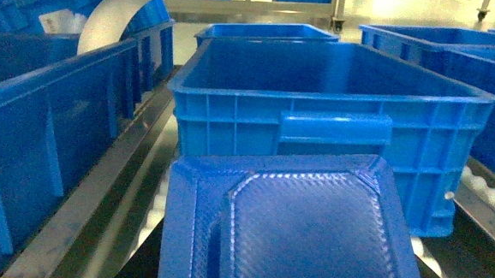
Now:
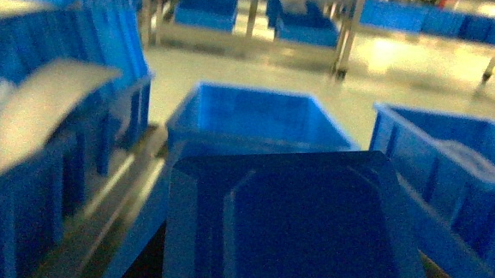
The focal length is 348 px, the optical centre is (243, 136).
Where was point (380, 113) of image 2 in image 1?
[364, 30]
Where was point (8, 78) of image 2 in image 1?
[80, 12]
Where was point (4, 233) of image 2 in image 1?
[108, 89]
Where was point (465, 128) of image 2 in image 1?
[440, 38]
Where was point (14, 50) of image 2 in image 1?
out of view
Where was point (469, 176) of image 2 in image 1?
[425, 48]
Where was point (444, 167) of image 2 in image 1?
[410, 50]
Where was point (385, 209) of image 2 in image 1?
on the gripper
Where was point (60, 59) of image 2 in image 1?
out of view
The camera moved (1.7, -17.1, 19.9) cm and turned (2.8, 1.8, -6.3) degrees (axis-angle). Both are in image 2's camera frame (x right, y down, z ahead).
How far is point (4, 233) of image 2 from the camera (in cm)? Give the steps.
In image 1: (108, 89)
Lens distortion: small
With the camera's turn undone = (108, 89) rotated by (-2.8, -1.8, 6.3) degrees = (101, 91)
Disparity in y = 91 − 233 = -142 px
Pixels from centre = 91 − 136 = -45 px
Depth = (focal length × move down − pixels from centre × move ahead) ÷ disparity = (348 × (-17.1) − (-45) × 19.9) ÷ (-142) = (-5950.8 − (-895.5)) ÷ (-142) = -5055.3 ÷ (-142) = 35.6 cm
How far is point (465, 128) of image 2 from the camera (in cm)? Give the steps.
In image 1: (440, 38)
Lens distortion: small
With the camera's turn undone = (440, 38) rotated by (-2.8, -1.8, 6.3) degrees = (432, 78)
Disparity in y = 78 − 128 = -50 px
Pixels from centre = 78 − 136 = -58 px
Depth = (focal length × move down − pixels from centre × move ahead) ÷ disparity = (348 × (-17.1) − (-58) × 19.9) ÷ (-50) = (-5950.8 − (-1154.2)) ÷ (-50) = -4796.6 ÷ (-50) = 95.9 cm
